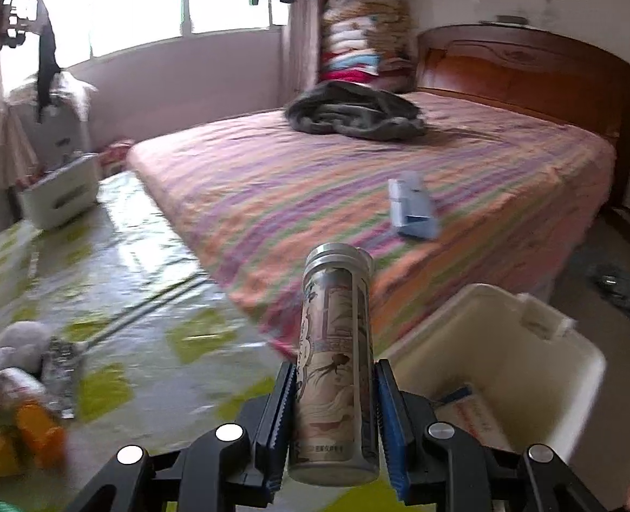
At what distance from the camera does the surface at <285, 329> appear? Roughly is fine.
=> 33 cm
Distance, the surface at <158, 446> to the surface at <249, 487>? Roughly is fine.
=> 19 cm
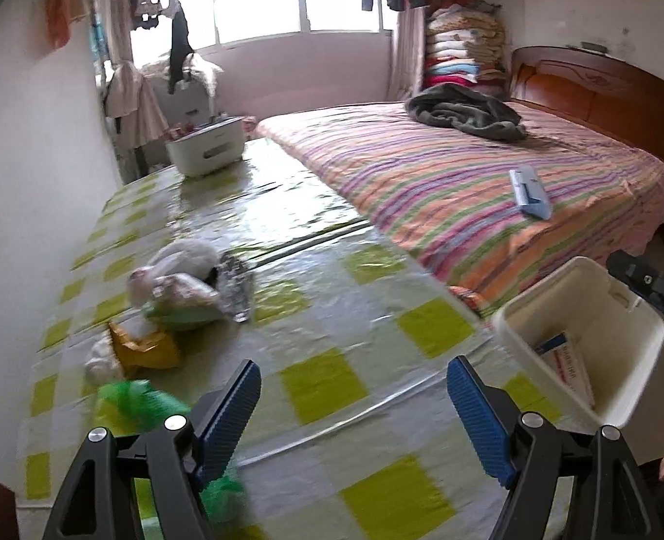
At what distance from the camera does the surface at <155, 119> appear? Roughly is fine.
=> 133 cm
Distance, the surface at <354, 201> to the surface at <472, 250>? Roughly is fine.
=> 25 cm
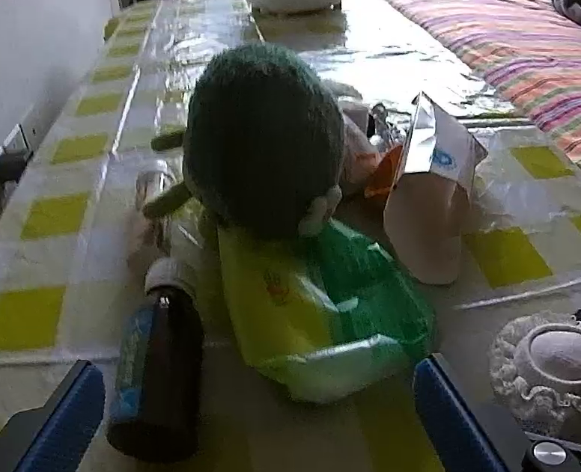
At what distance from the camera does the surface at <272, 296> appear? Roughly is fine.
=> 23 cm
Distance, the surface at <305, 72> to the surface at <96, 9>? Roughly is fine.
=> 129 cm
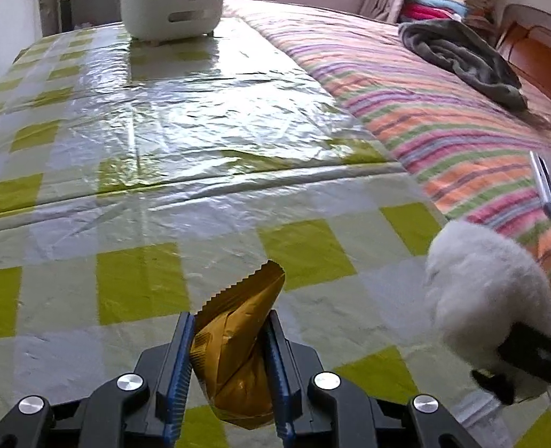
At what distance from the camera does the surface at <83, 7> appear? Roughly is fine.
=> 133 cm
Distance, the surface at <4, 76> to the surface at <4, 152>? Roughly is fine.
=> 34 cm
